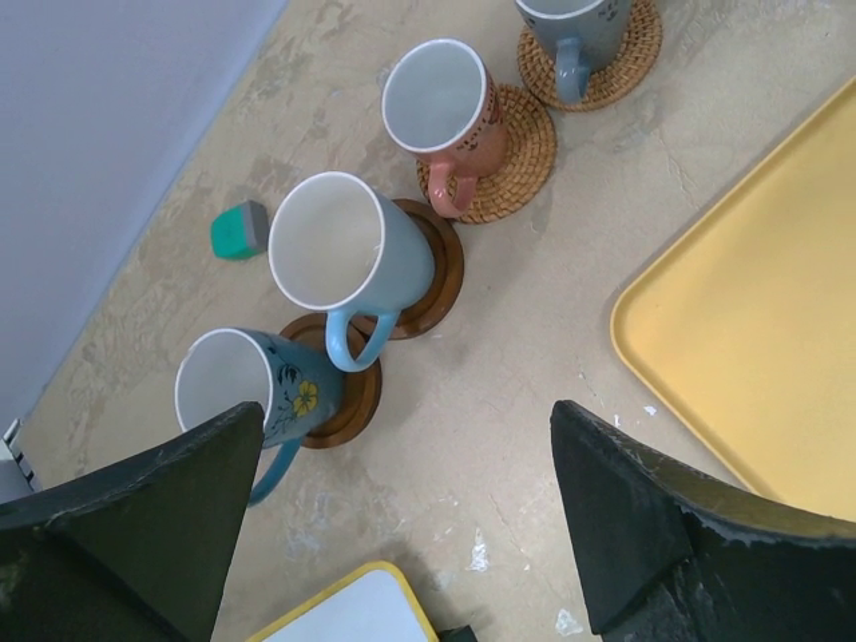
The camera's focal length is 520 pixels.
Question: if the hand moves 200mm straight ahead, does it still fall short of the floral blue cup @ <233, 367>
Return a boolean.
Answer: false

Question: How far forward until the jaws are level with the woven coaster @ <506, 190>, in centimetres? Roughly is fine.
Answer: 24

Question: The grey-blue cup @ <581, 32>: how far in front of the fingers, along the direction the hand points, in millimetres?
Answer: 238

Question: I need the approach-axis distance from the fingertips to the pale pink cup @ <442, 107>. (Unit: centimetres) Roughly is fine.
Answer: 26

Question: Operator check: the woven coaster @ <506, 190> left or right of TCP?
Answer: right

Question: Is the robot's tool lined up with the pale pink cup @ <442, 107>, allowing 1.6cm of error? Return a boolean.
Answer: false

